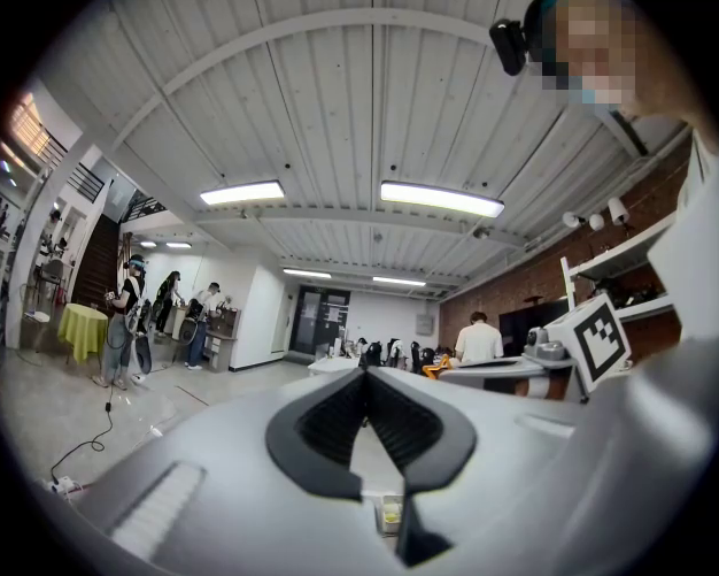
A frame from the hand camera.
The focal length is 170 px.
what's the real distance point (277, 202) to point (239, 312)
a: 2.37 m
b: 1.17 m
c: 0.58 m
Answer:
a
What's the distance from my viewpoint to point (239, 312)?
a: 5.68 m
b: 1.78 m
c: 3.18 m
Answer:
c
between point (277, 202) and point (255, 362) which is further from camera
a: point (277, 202)
b: point (255, 362)
Answer:
b
What is the distance between the camera and point (341, 217)?
a: 0.86 m
b: 1.38 m
c: 3.55 m
d: 2.22 m
Answer:
d
Is point (385, 219) at less than 1 m from the camera?
a: Yes
b: No
Answer:
b
